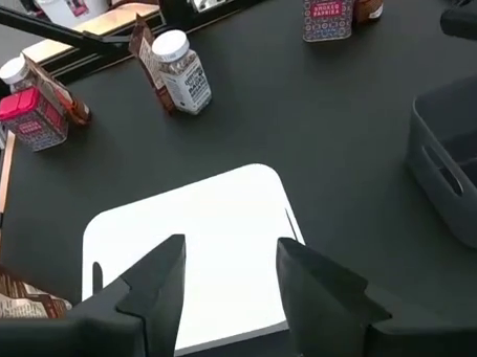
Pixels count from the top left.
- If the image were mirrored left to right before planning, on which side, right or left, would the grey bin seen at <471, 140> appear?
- Left.
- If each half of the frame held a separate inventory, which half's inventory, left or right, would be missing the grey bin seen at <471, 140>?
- Left.
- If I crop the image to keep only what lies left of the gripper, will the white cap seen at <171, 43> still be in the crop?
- Yes.
